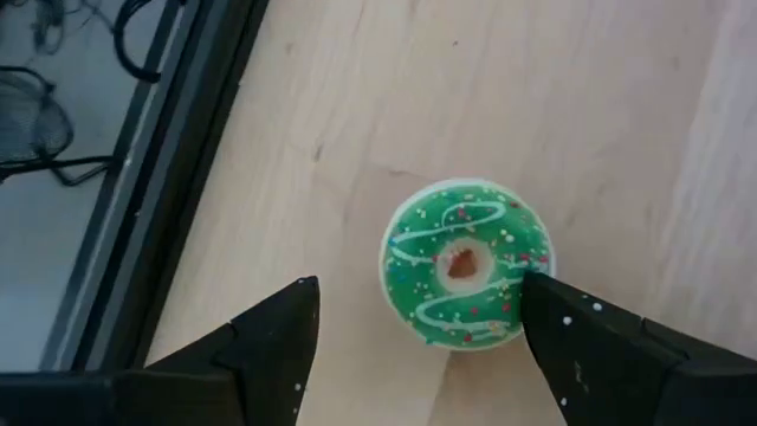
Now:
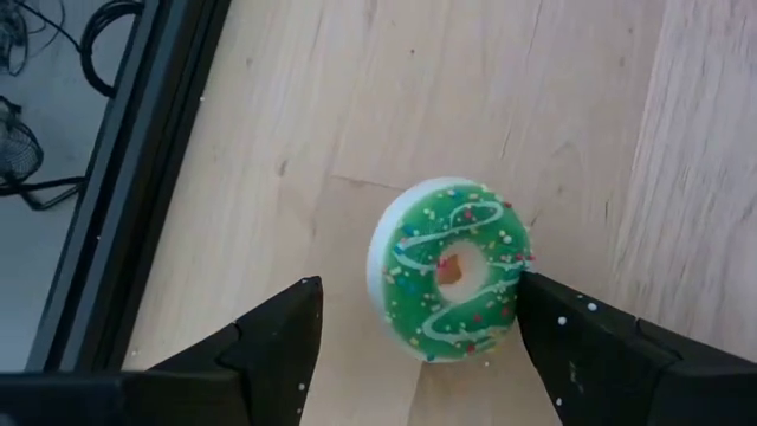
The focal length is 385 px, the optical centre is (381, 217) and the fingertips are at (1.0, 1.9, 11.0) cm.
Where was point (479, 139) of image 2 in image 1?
[519, 135]
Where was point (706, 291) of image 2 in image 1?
[753, 300]
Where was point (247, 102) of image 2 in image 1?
[286, 87]
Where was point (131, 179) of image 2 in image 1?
[172, 158]
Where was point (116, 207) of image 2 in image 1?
[156, 184]
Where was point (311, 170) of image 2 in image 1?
[347, 158]
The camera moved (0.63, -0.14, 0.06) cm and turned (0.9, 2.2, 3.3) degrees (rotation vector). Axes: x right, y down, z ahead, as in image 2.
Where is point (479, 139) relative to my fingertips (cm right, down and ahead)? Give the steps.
Same point in image 1: (519, 135)
Lens distortion: small
Without the rotation = (519, 135) rotated by (-0.9, -2.2, -3.3) degrees = (497, 135)
Disparity in x = 497 - 479 = 18 px
Pixels from centre = 497 - 381 = 116 px
Depth = (focal length * move right - pixels from centre * move ahead) / disparity = (385 * 0.63 - 116 * 0.06) / 18 = (242.55 - 6.96) / 18 = 235.59 / 18 = 13.1 cm
Right of the camera = (x - centre x) * depth / focal length = (479 - 381) * 13.1 / 385 = 3.3 cm
Down from the camera = (y - centre y) * depth / focal length = (139 - 217) * 13.1 / 385 = -2.7 cm
Offset = (right, down, depth) - fingertips = (3.3, -2.7, 13.1) - (1.0, 1.9, 11.0) = (2.3, -4.6, 2.1) cm
Between the fingers? no
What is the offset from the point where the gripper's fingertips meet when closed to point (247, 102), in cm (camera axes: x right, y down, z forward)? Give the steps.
Same point in image 1: (286, 87)
Lens distortion: small
Without the rotation = (286, 87) rotated by (-0.9, -2.2, -3.3) degrees = (263, 98)
Disparity in x = 263 - 247 = 16 px
Pixels from centre = 263 - 381 = -118 px
Depth = (focal length * move right - pixels from centre * move ahead) / disparity = (385 * 0.63 - (-118) * 0.06) / 16 = (242.55 - (-7.08)) / 16 = 249.63 / 16 = 15.6 cm
Right of the camera = (x - centre x) * depth / focal length = (247 - 381) * 15.6 / 385 = -5.4 cm
Down from the camera = (y - centre y) * depth / focal length = (102 - 217) * 15.6 / 385 = -4.7 cm
Offset = (right, down, depth) - fingertips = (-5.4, -4.7, 15.6) - (1.0, 1.9, 11.0) = (-6.4, -6.6, 4.6) cm
Between the fingers? no
